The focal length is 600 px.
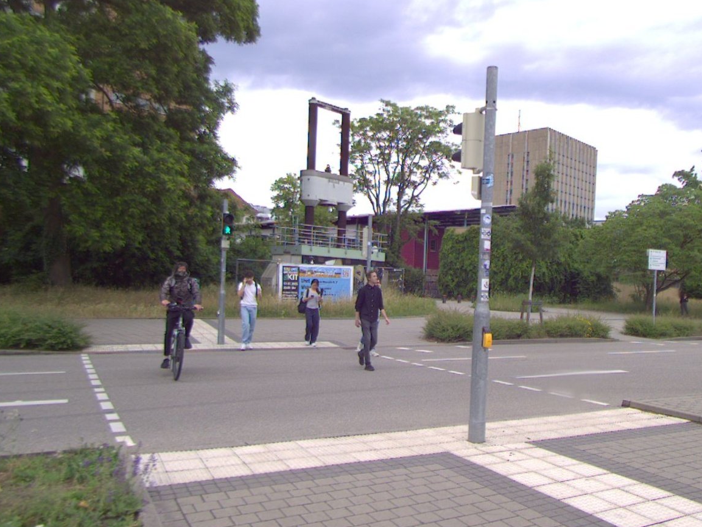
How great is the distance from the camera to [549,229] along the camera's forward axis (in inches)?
753

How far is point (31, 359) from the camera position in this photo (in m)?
12.0

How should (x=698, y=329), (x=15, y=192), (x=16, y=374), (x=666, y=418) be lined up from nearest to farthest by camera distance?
(x=666, y=418), (x=16, y=374), (x=15, y=192), (x=698, y=329)

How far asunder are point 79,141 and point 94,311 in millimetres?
5099

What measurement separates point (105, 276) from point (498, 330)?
20.4 meters

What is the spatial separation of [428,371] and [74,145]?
1402 centimetres

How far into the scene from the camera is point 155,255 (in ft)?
97.0

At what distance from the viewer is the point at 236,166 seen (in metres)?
25.1

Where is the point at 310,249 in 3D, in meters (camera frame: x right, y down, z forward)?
(-1.69, -0.57, 26.67)

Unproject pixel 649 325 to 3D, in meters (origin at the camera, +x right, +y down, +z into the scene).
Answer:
(11.66, 2.29, 22.22)

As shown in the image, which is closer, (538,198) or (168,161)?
(538,198)

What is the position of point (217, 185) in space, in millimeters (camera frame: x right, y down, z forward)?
(-5644, -3169, 26662)

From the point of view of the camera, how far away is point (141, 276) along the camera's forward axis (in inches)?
1192

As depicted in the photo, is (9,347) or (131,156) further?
(131,156)

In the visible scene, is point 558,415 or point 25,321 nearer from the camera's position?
point 558,415

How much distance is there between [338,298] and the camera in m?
24.6

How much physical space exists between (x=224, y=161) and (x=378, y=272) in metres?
8.87

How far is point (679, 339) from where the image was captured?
2089 cm

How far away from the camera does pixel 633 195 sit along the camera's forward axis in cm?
3922

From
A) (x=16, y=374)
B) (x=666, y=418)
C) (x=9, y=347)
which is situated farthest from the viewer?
(x=9, y=347)

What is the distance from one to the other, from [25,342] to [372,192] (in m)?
43.7

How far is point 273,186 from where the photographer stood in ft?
188

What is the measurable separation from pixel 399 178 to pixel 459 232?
9.05 m
